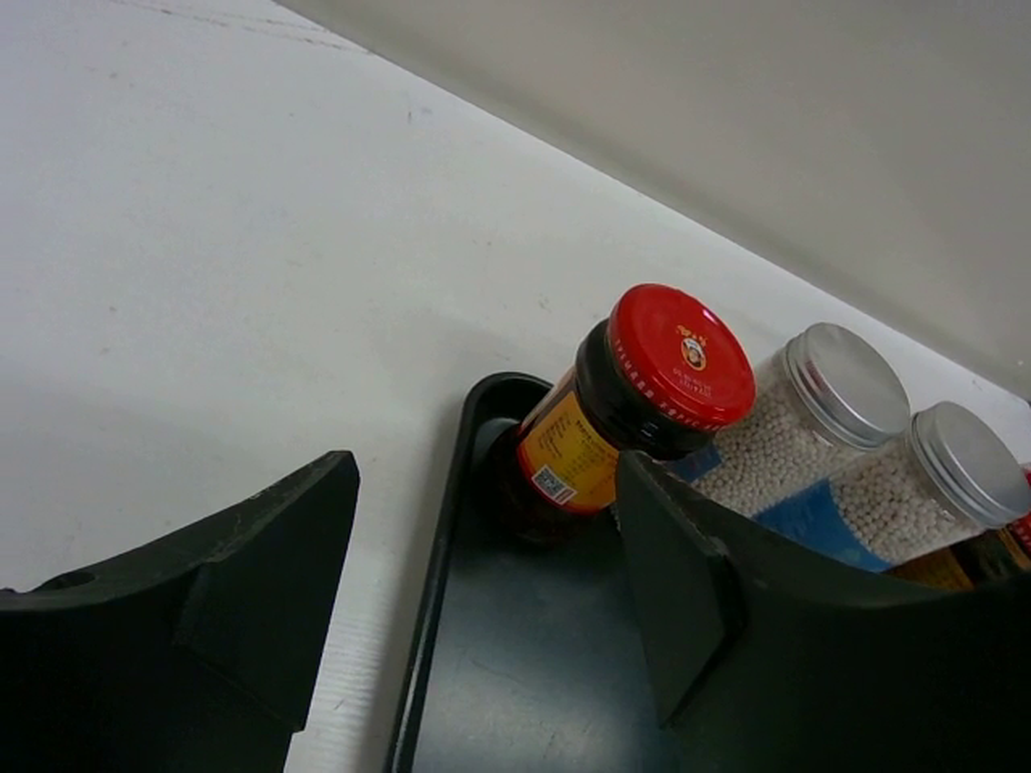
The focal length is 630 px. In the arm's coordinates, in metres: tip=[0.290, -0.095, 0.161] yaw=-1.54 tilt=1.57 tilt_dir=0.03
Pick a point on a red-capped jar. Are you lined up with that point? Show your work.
Red-capped jar: pixel (661, 377)
Going straight down, the gripper lands at: (320, 644)
Error right in the picture ≈ 0.074 m
Error up in the picture ≈ 0.066 m
Picture right, in the arm's axes = (cos(yaw), sin(yaw)) = (cos(-1.54), sin(-1.54)) = (0.031, -1.000)
Picture up, in the arm's axes = (-sin(yaw), cos(yaw)) = (1.000, 0.031)
Move = error right * picture right + error up * picture up = 0.074 * (0.031, -1.000) + 0.066 * (1.000, 0.031) = (0.068, -0.072) m
Goal = tip + move = (0.290, -0.095) + (0.068, -0.072) = (0.358, -0.167) m
Length of the move = sqrt(0.068^2 + (-0.072)^2) = 0.099 m
Lined up (within 0.02 m)? 0.099 >= 0.02, so no
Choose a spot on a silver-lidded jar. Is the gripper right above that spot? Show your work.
Silver-lidded jar: pixel (832, 401)
Going straight down, the gripper lands at: (320, 644)
Error right in the picture ≈ 0.150 m
Error up in the picture ≈ 0.073 m
Picture right, in the arm's axes = (cos(yaw), sin(yaw)) = (cos(-1.54), sin(-1.54)) = (0.031, -1.000)
Picture up, in the arm's axes = (-sin(yaw), cos(yaw)) = (1.000, 0.031)
Move = error right * picture right + error up * picture up = 0.150 * (0.031, -1.000) + 0.073 * (1.000, 0.031) = (0.078, -0.148) m
Goal = tip + move = (0.290, -0.095) + (0.078, -0.148) = (0.368, -0.243) m
Length of the move = sqrt(0.078^2 + (-0.148)^2) = 0.167 m
Lined up (within 0.02 m)? 0.167 >= 0.02, so no
